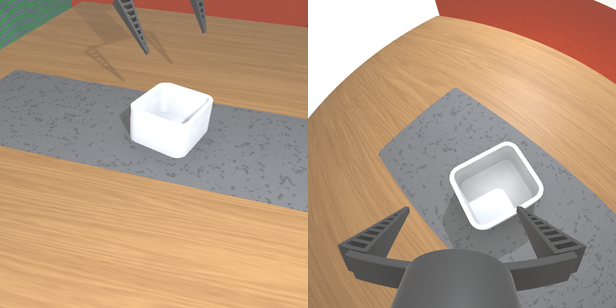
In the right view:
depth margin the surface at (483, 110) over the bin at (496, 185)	7.4 cm
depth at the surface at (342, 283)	26.0 cm
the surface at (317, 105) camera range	55.7 cm
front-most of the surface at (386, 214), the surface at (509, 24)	the surface at (386, 214)
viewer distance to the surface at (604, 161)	26.7 cm
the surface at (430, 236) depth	28.1 cm
